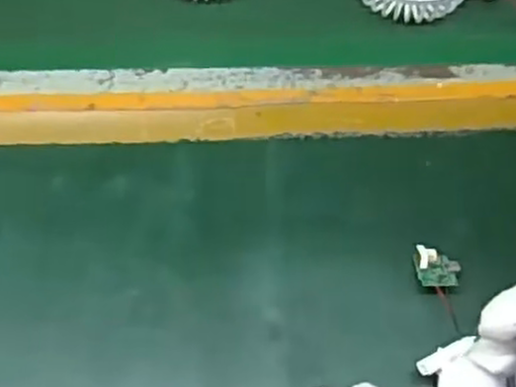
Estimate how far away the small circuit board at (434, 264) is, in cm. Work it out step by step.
Edges: (434, 247), (434, 291)
Actual size ≈ 2.5 cm
Apparent size = 291 − 247 = 44 px
Focal length ≈ 720 px
Distance = focal length × actual size ÷ apparent size = 720 × 2.5 ÷ 44 = 40.9 cm
